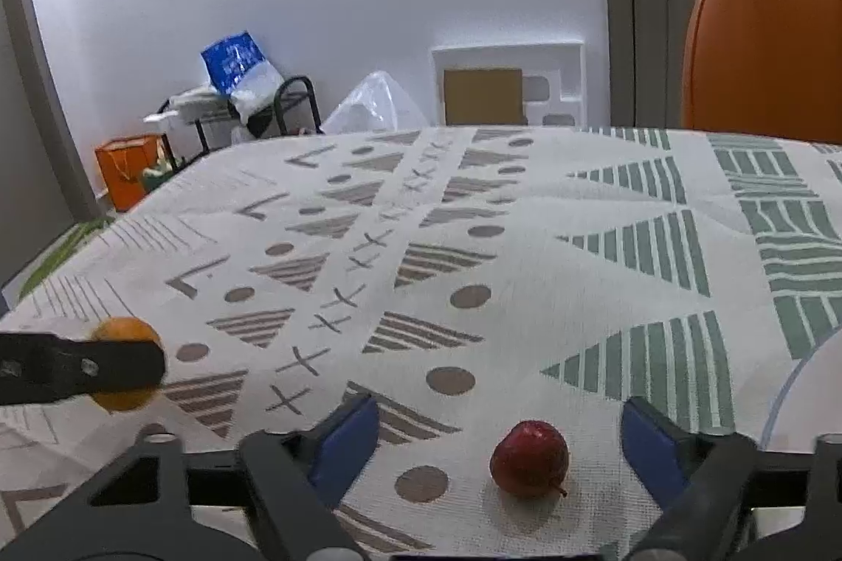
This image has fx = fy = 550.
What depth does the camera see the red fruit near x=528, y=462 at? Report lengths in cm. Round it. About 16 cm.
